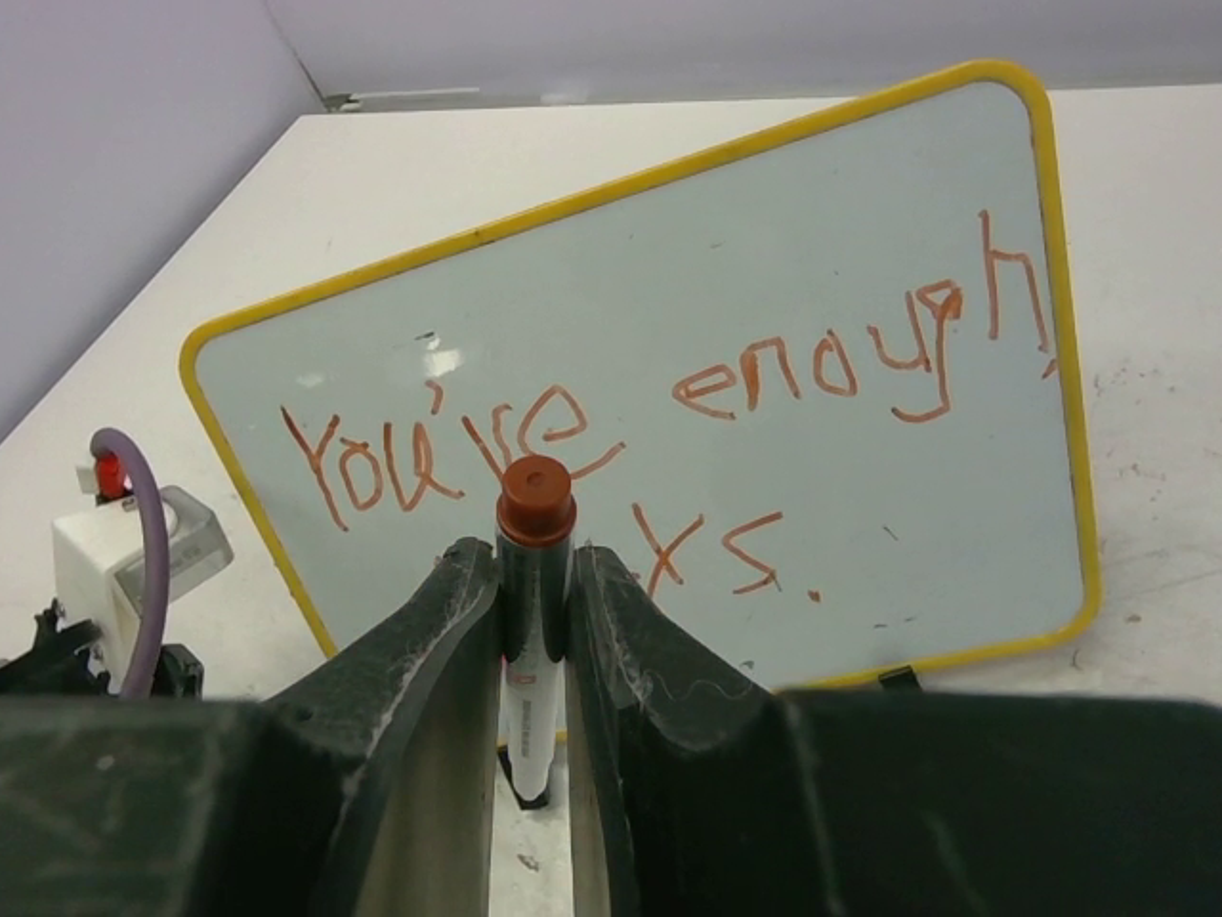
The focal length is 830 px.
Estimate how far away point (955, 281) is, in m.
0.262
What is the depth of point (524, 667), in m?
0.132
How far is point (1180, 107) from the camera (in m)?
0.481
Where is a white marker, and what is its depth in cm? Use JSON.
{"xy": [529, 631], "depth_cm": 12.5}
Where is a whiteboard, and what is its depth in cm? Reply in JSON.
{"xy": [663, 268], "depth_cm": 27.0}
